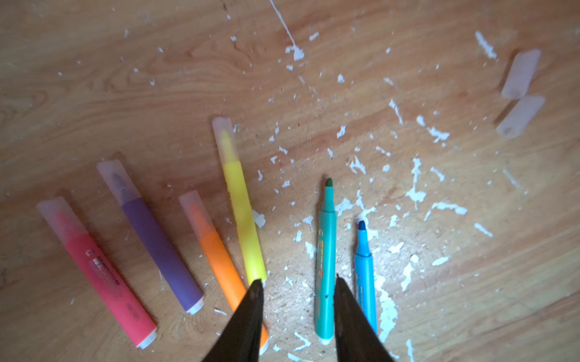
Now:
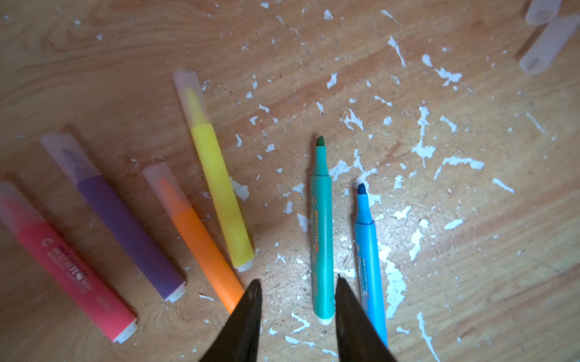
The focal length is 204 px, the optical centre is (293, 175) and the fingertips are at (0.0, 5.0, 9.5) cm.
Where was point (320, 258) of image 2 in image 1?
[323, 284]
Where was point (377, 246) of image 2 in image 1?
[373, 276]
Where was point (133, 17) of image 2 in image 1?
[182, 69]
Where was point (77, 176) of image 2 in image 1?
[123, 198]
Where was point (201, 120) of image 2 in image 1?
[231, 158]
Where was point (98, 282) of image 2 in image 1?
[127, 291]
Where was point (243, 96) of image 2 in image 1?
[266, 139]
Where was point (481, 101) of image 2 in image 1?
[465, 157]
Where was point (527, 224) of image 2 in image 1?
[504, 265]
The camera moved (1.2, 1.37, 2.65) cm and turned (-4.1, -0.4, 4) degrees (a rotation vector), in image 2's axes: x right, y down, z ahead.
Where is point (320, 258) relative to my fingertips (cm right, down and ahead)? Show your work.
In image 1: (323, 284)
Lens distortion: small
Without the rotation = (323, 284) rotated by (4.1, 0.4, -4) degrees = (330, 264)
Shift in x = 330 - 320 = 10 px
Pixels from centre = 330 - 293 = 37 px
Depth = (focal length * move right - pixels from centre * move ahead) / shift = (204 * 1.2 - 37 * 2.65) / 10 = (244.8 - 98.05) / 10 = 146.75 / 10 = 14.7 cm
Right of the camera: about 1.9 cm
Down from the camera: about 5.7 cm
From the fingertips = (right, down, depth) - fingertips = (1.9, 5.7, 14.7) - (0.0, 5.0, 9.5) = (1.9, 0.7, 5.2) cm
Would the fingertips close on that exact spot? no
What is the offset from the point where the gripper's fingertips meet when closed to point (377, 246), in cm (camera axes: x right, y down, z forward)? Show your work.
In image 1: (373, 276)
Lens distortion: small
Without the rotation = (373, 276) rotated by (4.1, 0.4, -4) degrees = (378, 253)
Shift in y = 253 - 246 = 7 px, too small to triangulate
Depth by eye: about 14.4 cm
Right of the camera: about 5.9 cm
Down from the camera: about 4.8 cm
From the fingertips = (right, down, depth) - fingertips = (5.9, 4.8, 14.4) - (0.0, 5.0, 9.5) = (5.9, -0.2, 4.9) cm
Would the fingertips close on that exact spot? no
